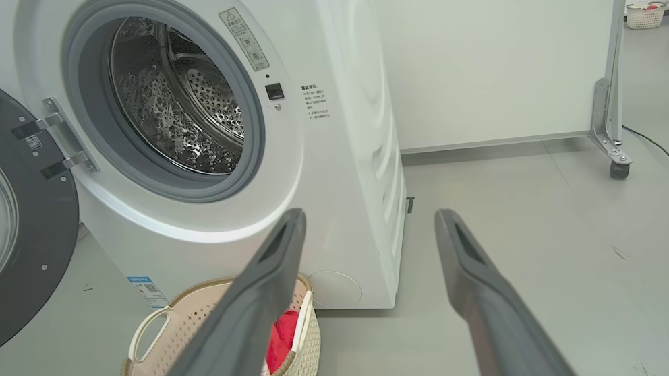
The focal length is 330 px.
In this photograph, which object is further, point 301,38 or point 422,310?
point 422,310

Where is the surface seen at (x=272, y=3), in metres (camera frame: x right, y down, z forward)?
(-0.067, -0.198, 0.359)

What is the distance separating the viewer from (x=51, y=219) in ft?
1.688

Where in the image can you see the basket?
(148, 350)

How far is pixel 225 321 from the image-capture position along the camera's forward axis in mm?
69

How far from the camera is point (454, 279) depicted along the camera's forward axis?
8.4 cm

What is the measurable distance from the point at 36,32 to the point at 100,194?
25.9 centimetres

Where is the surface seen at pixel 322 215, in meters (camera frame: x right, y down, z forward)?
(-0.018, 0.043, 0.501)

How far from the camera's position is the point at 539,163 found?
0.923 meters

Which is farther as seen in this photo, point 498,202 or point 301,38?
point 498,202

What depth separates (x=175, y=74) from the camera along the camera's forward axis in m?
0.632

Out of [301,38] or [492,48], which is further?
[492,48]

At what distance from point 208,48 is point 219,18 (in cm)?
3.8

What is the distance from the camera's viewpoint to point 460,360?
50.2cm

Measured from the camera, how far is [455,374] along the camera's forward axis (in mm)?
487

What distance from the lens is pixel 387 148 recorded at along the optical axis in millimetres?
669

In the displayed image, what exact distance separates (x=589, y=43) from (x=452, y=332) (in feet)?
2.534

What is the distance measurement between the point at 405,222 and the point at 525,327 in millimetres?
801
